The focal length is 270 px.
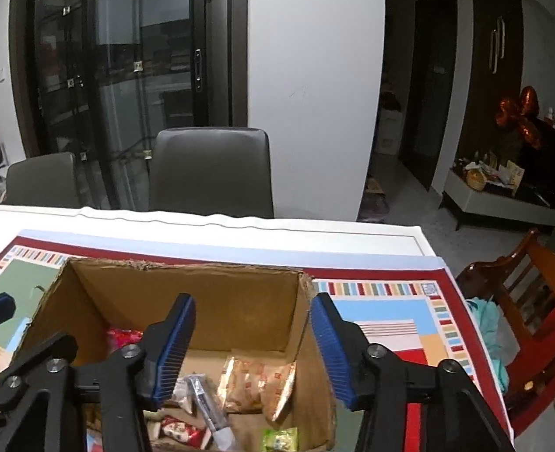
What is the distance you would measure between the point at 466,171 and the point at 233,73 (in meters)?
1.823

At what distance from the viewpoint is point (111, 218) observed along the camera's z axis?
524 millimetres

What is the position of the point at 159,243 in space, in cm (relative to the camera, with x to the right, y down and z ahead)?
(-21.9, 3.4, 46.7)

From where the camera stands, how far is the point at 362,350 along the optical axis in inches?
3.15

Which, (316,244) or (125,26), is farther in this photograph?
(125,26)

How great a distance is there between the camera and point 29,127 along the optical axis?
44.49 inches

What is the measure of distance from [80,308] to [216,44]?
48.23 inches

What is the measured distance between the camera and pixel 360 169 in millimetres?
1264

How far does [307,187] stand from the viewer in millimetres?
1328

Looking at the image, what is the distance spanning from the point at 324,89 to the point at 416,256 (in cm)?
86.3

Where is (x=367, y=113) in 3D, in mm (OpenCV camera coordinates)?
(419, -504, 1106)

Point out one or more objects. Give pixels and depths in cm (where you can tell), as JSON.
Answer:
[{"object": "gold packet", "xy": [260, 380], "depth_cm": 23.0}, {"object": "wooden chair", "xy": [534, 301]}, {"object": "box", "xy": [205, 301], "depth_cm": 23.7}, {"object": "green candy", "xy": [280, 439], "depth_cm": 19.0}, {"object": "dark bar", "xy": [208, 404], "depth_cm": 21.4}]

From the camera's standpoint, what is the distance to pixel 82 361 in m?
0.201

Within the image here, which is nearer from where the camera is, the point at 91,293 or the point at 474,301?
the point at 91,293

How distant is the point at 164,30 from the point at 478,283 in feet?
5.113

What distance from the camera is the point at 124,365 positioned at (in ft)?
0.206

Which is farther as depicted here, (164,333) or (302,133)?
(302,133)

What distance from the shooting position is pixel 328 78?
1022 millimetres
